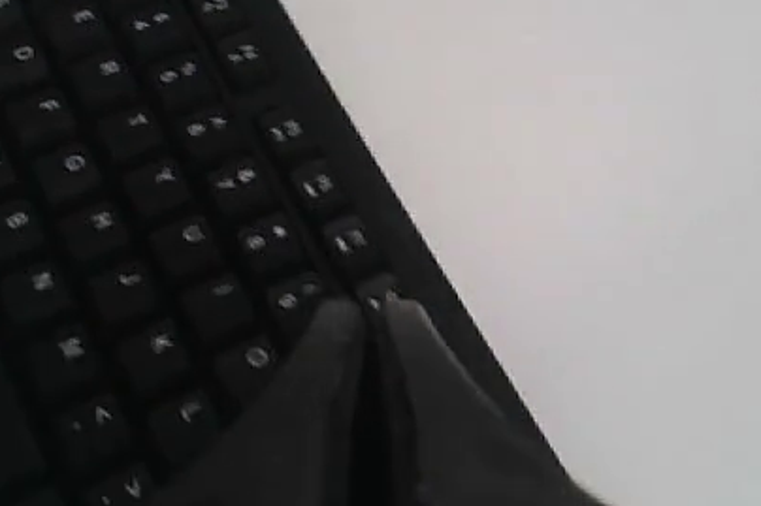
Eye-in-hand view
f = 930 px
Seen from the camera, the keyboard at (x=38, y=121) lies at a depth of 10.1 inches.
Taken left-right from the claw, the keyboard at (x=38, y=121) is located 3.4 inches to the left.
